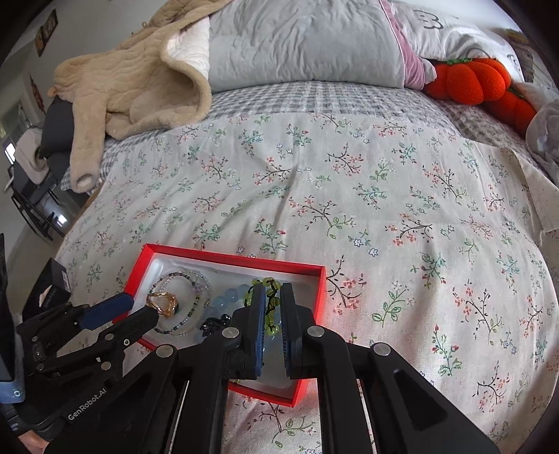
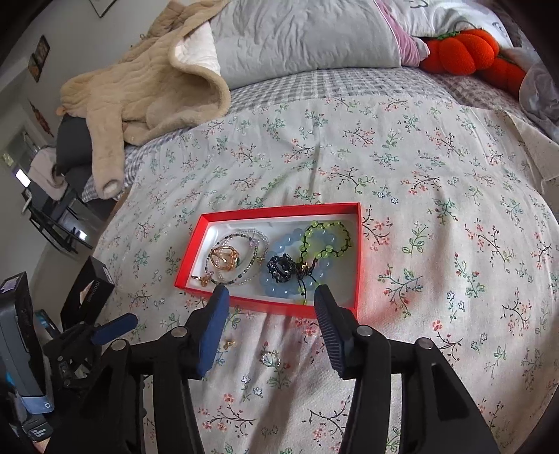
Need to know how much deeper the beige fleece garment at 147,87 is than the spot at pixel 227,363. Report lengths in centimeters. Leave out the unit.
45.2
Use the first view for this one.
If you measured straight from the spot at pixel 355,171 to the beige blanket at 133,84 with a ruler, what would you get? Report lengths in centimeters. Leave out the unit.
92.7
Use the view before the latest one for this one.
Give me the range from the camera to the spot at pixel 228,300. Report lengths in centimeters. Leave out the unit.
15.7
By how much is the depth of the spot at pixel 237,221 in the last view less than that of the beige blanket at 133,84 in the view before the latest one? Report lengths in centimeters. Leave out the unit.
34.2
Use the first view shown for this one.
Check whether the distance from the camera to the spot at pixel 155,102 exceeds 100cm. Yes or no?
No
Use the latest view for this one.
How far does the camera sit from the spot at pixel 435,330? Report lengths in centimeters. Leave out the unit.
13.6
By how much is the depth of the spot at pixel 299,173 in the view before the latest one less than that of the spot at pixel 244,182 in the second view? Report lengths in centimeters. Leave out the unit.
5.0
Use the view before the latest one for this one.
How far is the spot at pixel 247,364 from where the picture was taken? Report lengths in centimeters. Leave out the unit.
6.3
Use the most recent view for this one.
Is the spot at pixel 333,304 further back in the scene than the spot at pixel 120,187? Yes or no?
No
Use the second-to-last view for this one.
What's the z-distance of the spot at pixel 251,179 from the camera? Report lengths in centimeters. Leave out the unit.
33.0
